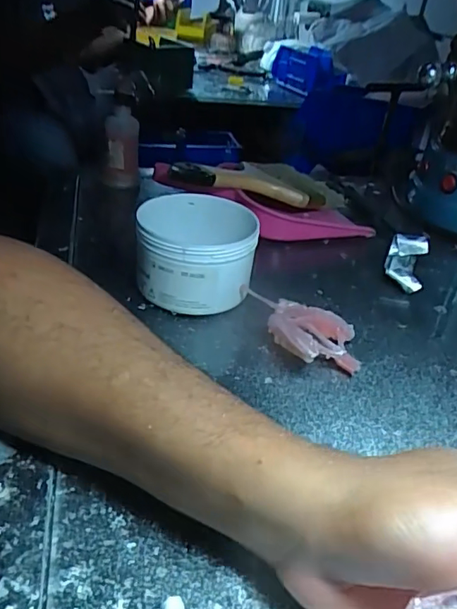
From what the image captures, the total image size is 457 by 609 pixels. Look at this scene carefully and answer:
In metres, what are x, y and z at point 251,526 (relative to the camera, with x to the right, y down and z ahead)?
(0.009, 0.086, 0.200)

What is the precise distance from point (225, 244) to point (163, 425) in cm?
16.9

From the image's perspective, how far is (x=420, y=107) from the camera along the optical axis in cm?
83.9

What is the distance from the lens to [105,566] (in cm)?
22.2

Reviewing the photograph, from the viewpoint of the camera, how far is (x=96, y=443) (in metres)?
0.23

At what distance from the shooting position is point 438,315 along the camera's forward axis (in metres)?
0.43

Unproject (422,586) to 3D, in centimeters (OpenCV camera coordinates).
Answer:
(6.5, 9.4, 17.5)

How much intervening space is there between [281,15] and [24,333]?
1.35m

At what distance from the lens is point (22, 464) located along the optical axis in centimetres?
26.2

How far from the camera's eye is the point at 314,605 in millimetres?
199

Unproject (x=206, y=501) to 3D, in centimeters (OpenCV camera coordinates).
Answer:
(-0.9, 8.0, 21.0)

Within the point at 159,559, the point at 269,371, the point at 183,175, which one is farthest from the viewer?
the point at 183,175

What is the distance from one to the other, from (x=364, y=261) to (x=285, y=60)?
38.03 inches

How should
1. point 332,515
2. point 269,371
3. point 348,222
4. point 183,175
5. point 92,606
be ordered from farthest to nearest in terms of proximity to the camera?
point 348,222, point 183,175, point 269,371, point 92,606, point 332,515

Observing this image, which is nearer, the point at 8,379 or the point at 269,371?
the point at 8,379

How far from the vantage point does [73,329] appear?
0.24 m

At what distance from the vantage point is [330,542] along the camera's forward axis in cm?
18.6

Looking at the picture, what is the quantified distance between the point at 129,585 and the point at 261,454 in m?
0.08

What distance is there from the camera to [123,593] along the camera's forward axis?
0.21 metres

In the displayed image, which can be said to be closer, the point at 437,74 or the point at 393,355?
the point at 393,355

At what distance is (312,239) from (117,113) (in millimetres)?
243

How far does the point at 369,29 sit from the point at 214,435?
968mm

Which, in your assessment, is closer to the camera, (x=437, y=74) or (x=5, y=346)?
(x=5, y=346)
